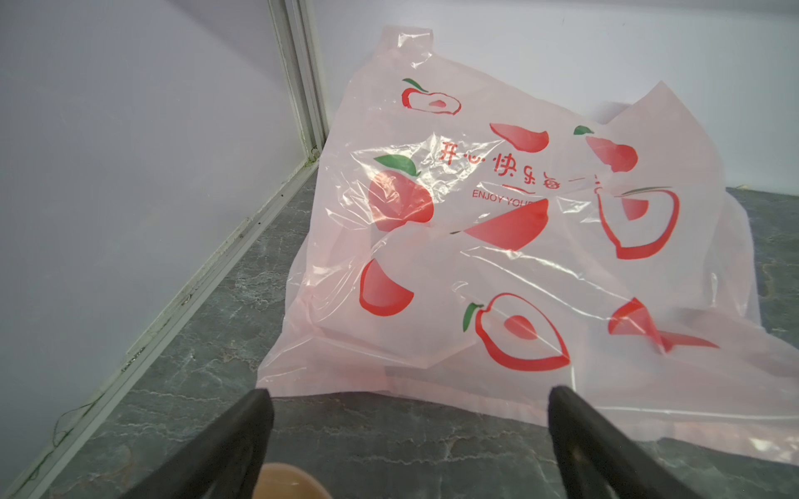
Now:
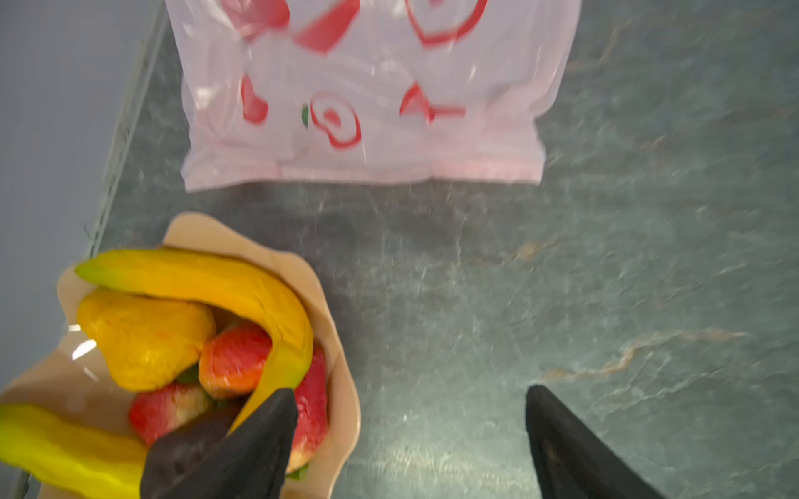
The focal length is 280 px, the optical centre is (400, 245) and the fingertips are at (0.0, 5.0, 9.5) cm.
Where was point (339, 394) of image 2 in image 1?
out of view
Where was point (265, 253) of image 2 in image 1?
out of view
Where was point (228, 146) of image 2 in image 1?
[330, 339]
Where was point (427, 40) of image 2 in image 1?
[623, 252]
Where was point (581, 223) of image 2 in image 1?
out of view
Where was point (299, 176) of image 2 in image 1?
[424, 396]
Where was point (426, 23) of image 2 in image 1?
[621, 234]
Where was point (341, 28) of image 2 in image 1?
[533, 228]
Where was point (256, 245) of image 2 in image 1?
out of view
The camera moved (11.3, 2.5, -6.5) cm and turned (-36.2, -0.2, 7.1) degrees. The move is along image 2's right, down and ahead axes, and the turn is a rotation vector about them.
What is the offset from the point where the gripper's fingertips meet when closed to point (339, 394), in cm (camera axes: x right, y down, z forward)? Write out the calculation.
In image 1: out of view, so can't triangulate
Depth ≈ 20.1 cm
Right of the camera ≈ -4.4 cm
Down from the camera ≈ 10.0 cm
Offset = (right, down, depth) − fingertips = (-4.4, 10.0, 20.1) − (0.0, 5.0, 9.5) = (-4.4, 5.0, 10.6) cm
Would the fingertips close on that exact spot? no
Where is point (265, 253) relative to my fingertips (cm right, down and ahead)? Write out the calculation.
In image 1: out of view, so can't triangulate
Depth ≈ 20.9 cm
Right of the camera = (x − centre x) × depth / focal length = (265 − 400) × 20.9 / 280 = -10.1 cm
Down from the camera = (y − centre y) × depth / focal length = (253 − 245) × 20.9 / 280 = 0.6 cm
Offset = (right, down, depth) − fingertips = (-10.1, 0.6, 20.9) − (0.0, 5.0, 9.5) = (-10.1, -4.4, 11.4) cm
Would the fingertips close on that exact spot? no
